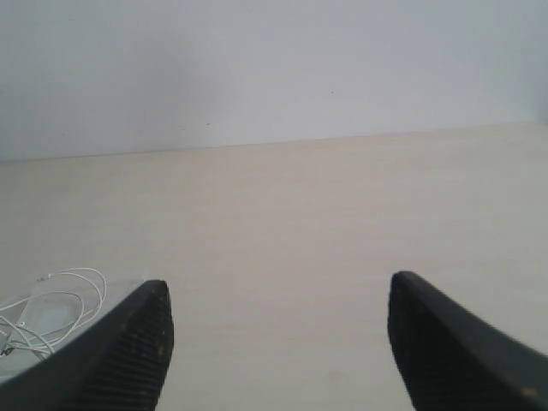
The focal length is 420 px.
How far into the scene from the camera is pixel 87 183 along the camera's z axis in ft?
2.113

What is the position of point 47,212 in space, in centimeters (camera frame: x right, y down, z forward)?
(-30.6, 3.2, 57.8)

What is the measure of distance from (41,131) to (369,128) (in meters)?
0.552

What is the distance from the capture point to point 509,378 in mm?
67

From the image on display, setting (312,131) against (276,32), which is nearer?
(276,32)

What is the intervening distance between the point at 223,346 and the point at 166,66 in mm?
451

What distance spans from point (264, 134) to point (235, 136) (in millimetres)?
49

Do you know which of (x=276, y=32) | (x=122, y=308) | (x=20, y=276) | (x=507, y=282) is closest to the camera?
(x=122, y=308)

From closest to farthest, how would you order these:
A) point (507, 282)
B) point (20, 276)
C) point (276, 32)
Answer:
point (507, 282), point (20, 276), point (276, 32)

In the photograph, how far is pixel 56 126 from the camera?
2.341 ft

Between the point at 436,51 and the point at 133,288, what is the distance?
1.729ft

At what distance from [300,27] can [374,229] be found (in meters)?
0.316

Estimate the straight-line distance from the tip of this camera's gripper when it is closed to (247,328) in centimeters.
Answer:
26.4

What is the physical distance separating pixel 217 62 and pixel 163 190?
21.1 cm

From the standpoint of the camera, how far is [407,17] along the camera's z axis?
0.600 metres

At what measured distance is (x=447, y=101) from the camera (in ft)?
2.209

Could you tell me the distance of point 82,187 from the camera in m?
0.634

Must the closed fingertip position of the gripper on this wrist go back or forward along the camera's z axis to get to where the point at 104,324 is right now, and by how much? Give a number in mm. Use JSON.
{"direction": "back", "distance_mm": 29}

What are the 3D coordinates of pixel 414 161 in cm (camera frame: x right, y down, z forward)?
(20.6, -4.1, 61.4)

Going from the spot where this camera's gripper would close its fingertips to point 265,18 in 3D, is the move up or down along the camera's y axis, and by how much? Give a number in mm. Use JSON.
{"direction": "up", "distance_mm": 277}

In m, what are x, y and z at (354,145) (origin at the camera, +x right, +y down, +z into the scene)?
(0.133, -0.072, 0.684)

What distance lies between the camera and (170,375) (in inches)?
13.13

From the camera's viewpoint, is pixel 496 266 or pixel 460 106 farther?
pixel 460 106

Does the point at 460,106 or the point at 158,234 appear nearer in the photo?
the point at 158,234

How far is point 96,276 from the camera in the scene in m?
0.447

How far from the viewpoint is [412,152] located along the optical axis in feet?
2.100

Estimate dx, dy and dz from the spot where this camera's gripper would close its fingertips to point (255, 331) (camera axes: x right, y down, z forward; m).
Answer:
(-0.016, 0.089, 0.244)
